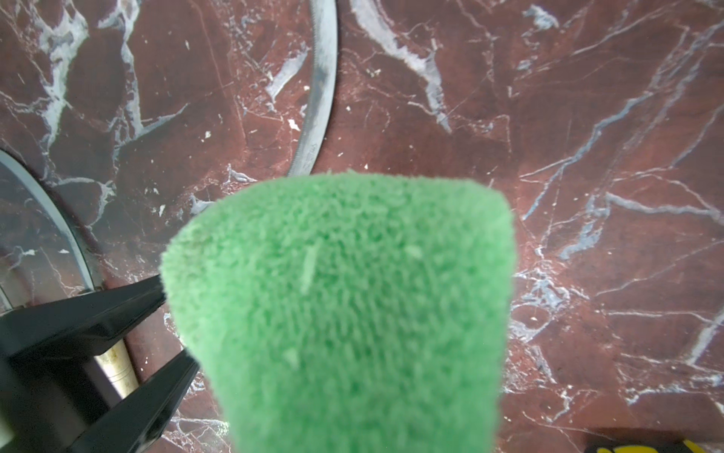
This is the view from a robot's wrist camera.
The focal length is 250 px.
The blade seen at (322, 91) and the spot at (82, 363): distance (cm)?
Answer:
Best guess: 20.4 centimeters.
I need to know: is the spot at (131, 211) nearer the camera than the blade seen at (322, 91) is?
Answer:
no
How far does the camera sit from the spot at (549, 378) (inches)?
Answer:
Estimated at 6.8 inches.
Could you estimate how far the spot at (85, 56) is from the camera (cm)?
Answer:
Somewhere near 18.3 centimeters.
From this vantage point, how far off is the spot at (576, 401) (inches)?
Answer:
The depth is 6.8 inches.
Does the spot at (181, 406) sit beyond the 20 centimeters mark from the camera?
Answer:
yes
